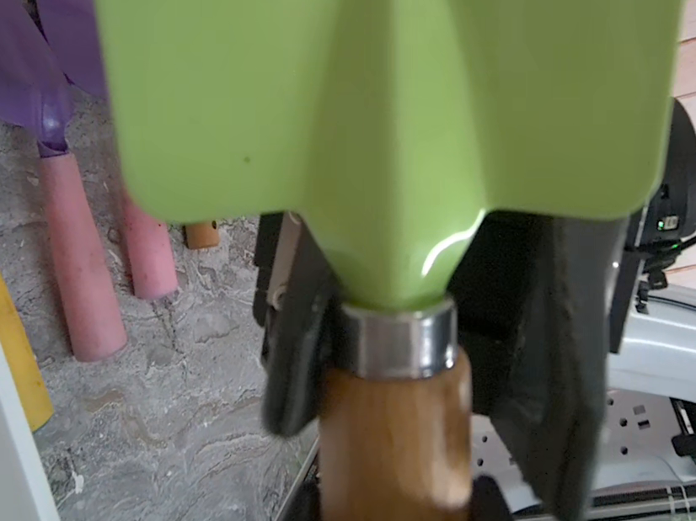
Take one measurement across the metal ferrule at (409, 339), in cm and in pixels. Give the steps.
Actual size ≈ 1.6 cm
Endpoints: (333, 345), (456, 336)
Size in the image = √((456 - 333)² + (345 - 336)²) = 123 px
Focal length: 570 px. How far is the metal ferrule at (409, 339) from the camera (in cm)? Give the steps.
Depth = focal length · actual size / size in the image = 570 · 1.6 / 123 = 7.4 cm
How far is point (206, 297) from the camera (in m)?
0.430
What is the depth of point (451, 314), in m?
0.075
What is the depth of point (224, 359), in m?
0.435
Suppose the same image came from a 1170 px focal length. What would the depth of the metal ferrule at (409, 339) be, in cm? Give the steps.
Depth = focal length · actual size / size in the image = 1170 · 1.6 / 123 = 15.2 cm
